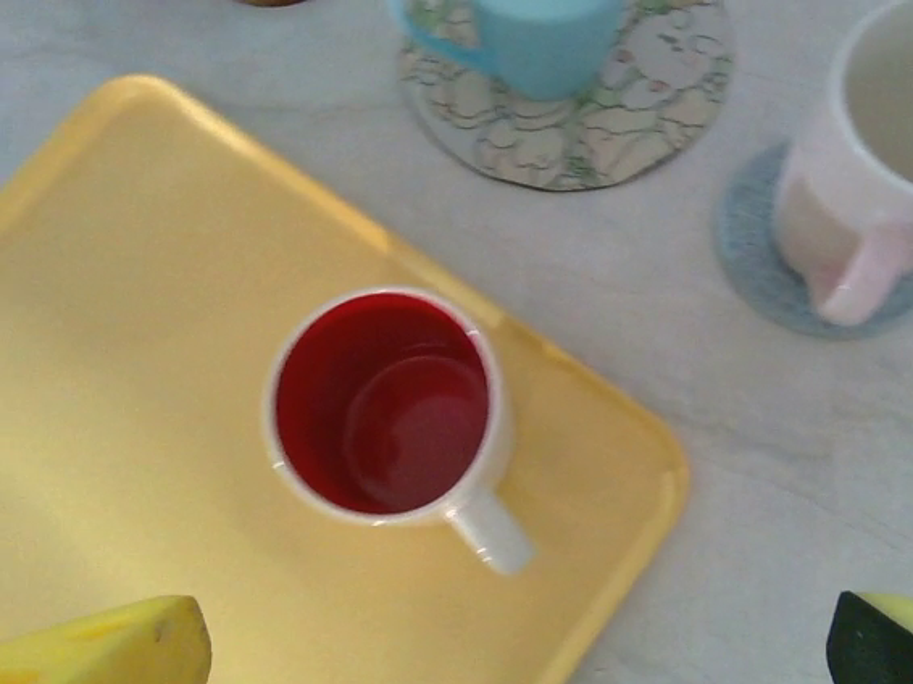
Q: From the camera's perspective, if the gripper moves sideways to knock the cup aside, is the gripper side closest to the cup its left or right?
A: left
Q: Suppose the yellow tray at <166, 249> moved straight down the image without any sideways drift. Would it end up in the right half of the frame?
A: no
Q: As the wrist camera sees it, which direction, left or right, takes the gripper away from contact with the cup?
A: right
